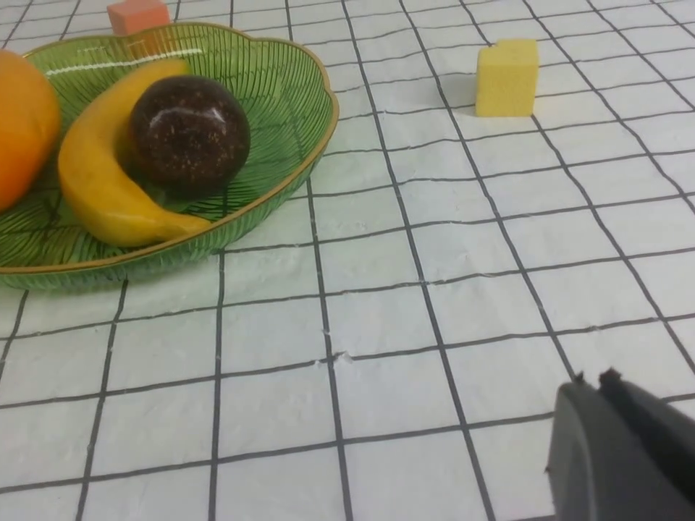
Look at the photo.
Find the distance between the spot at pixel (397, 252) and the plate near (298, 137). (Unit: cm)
11.2 centimeters

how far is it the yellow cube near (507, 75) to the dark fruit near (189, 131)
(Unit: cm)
19.0 centimeters

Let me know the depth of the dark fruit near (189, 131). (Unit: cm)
33.2 centimeters

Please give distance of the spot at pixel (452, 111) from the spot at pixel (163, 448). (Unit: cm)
27.4 centimeters

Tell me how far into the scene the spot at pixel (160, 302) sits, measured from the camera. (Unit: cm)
31.0 centimeters

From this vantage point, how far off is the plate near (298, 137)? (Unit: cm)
39.3 centimeters

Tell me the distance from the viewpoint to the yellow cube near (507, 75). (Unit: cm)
39.3 centimeters

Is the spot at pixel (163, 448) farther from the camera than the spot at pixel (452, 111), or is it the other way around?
the spot at pixel (452, 111)

